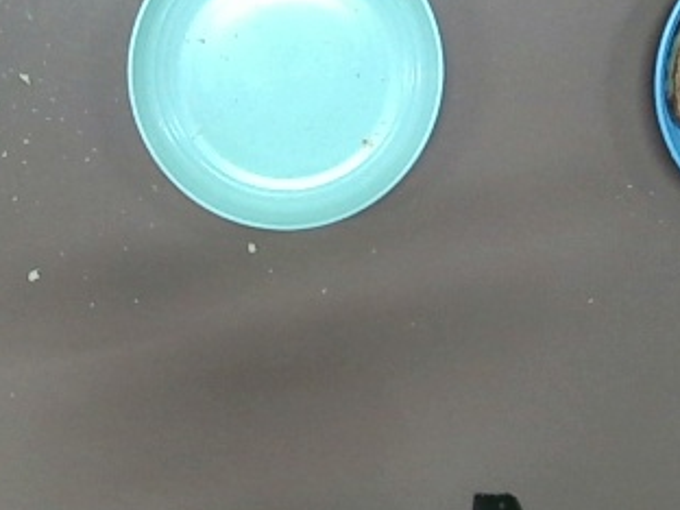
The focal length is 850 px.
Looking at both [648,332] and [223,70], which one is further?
[648,332]

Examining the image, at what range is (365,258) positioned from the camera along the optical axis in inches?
22.80

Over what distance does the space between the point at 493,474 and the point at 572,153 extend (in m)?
0.235

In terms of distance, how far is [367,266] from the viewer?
1.906ft

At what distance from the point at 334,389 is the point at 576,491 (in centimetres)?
19.2

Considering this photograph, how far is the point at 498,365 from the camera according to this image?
0.605 m

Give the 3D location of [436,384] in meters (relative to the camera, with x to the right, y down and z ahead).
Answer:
(0.066, 0.090, 0.606)

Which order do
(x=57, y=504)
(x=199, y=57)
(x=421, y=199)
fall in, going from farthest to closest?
(x=57, y=504), (x=421, y=199), (x=199, y=57)

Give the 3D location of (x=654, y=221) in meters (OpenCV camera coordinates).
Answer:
(0.212, -0.024, 0.588)

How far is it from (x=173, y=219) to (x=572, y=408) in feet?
1.016

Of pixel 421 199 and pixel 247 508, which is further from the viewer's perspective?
pixel 247 508

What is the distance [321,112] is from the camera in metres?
0.546

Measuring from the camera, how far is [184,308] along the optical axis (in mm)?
579

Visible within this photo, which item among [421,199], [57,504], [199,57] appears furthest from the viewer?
[57,504]

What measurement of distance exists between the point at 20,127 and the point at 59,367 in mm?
169

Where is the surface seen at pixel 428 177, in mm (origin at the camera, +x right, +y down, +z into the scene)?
(58, -52, 568)

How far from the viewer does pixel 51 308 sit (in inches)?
22.54

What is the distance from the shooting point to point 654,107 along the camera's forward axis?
0.568 m

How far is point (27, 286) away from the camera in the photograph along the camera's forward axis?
56.8 cm

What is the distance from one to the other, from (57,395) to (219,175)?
0.197 metres

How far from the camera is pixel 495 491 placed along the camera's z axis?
64.7cm

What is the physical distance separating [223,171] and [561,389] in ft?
0.924

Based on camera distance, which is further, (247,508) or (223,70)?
(247,508)
